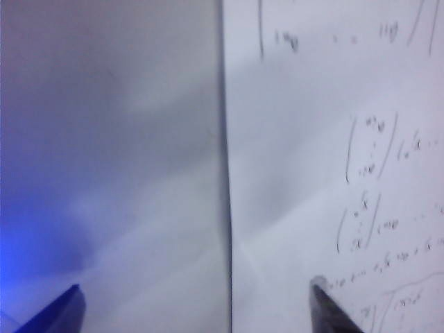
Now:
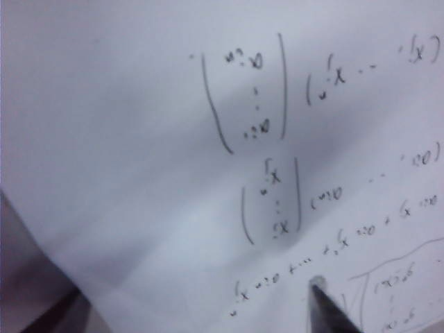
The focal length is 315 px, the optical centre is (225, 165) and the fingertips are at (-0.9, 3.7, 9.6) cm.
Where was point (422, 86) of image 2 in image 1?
out of view
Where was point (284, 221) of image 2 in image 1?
[360, 239]
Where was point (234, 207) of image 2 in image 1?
[337, 221]
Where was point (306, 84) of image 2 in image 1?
[400, 146]
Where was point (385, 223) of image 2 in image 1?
[415, 253]
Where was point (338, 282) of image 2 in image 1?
[375, 294]
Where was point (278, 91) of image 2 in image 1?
[385, 147]
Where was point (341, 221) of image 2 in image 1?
[390, 246]
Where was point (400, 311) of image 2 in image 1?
[405, 329]
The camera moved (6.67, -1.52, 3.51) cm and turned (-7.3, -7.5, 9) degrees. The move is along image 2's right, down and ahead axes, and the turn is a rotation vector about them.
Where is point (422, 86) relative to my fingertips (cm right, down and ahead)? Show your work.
Match in image 1: out of view, so can't triangulate
Depth by eye ≈ 10.1 cm
Right of the camera = (x - centre x) * depth / focal length = (422 - 225) * 10.1 / 315 = 6.3 cm
Down from the camera = (y - centre y) * depth / focal length = (86 - 165) * 10.1 / 315 = -2.5 cm
From the fingertips = (right, down, depth) - fingertips = (6.3, -2.5, 10.1) - (-0.9, 3.7, 9.6) = (7.2, -6.2, 0.5) cm
If I closed now, would that point be between the fingertips? no
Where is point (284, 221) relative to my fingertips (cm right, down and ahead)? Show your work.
Match in image 1: (360, 239)
Lens distortion: small
Without the rotation = (360, 239) rotated by (7.3, 7.5, -9) degrees = (416, 175)
Shift in x = 416 - 284 = 132 px
Pixels from centre = 416 - 225 = 191 px
Depth = (focal length * move right - pixels from centre * move ahead) / shift = (315 * 6.67 - 191 * 3.51) / 132 = (2101.05 - 670.41) / 132 = 1430.64 / 132 = 10.8 cm
Right of the camera = (x - centre x) * depth / focal length = (284 - 225) * 10.8 / 315 = 2.0 cm
Down from the camera = (y - centre y) * depth / focal length = (221 - 165) * 10.8 / 315 = 1.9 cm
From the fingertips = (right, down, depth) - fingertips = (2.0, 1.9, 10.8) - (-0.9, 3.7, 9.6) = (2.9, -1.8, 1.2) cm
If I closed now, would that point be between the fingertips? no
